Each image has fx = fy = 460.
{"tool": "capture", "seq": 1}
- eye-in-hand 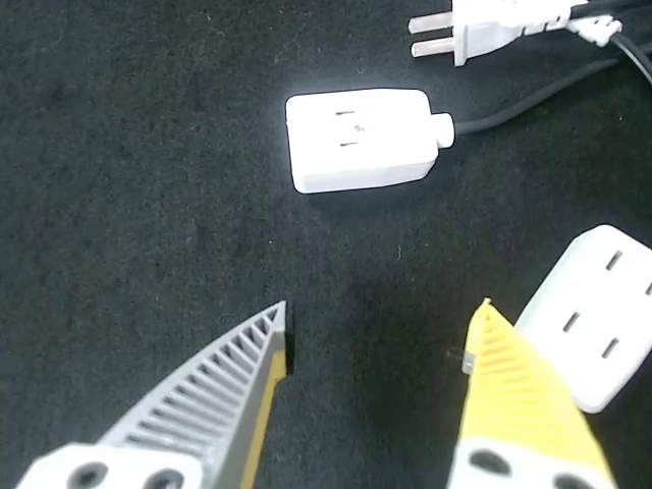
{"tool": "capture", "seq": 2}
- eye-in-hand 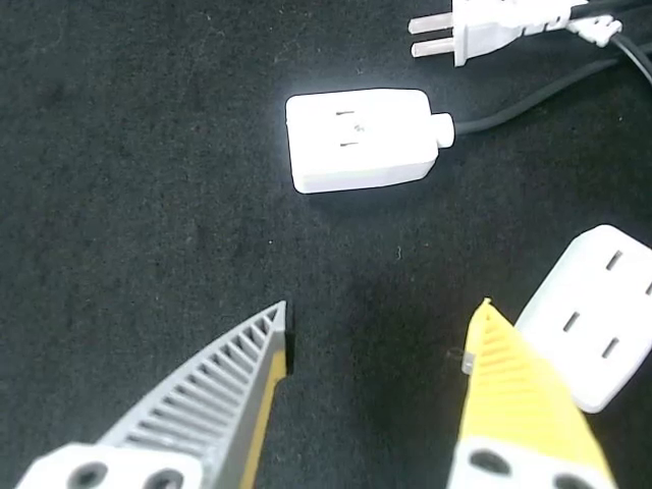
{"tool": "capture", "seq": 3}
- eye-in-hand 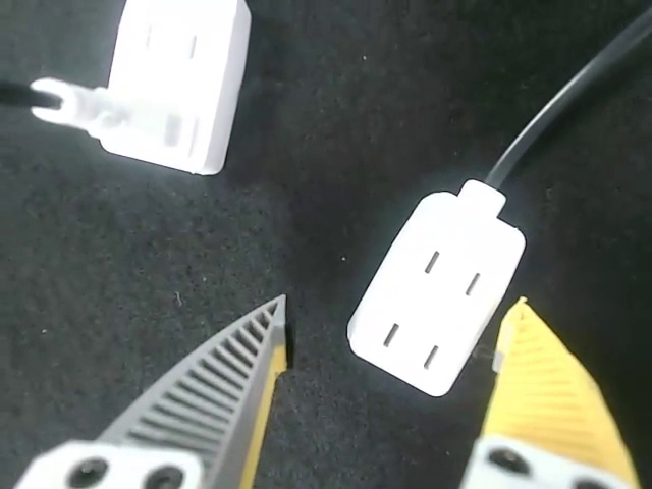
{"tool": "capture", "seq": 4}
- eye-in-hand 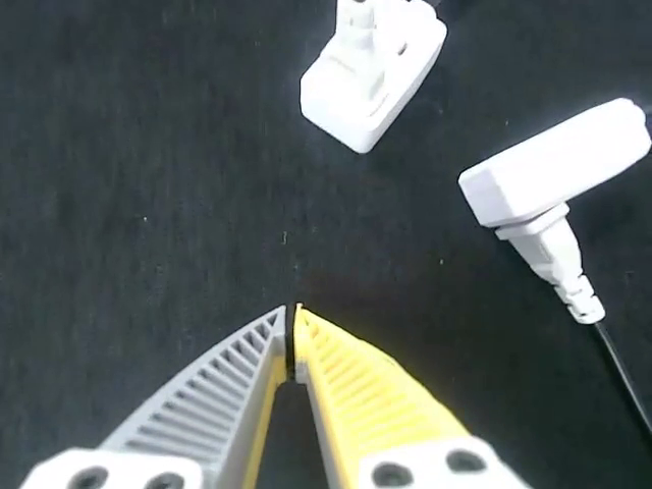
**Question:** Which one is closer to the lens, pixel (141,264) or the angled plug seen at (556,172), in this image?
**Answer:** angled plug seen at (556,172)

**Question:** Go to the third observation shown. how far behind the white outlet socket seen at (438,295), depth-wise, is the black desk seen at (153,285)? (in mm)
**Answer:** 28

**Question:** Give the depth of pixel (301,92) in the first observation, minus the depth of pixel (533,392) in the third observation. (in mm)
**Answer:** 89

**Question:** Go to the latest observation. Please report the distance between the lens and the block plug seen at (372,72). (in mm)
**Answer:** 130

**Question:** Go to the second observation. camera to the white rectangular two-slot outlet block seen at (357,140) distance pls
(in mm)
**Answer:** 153

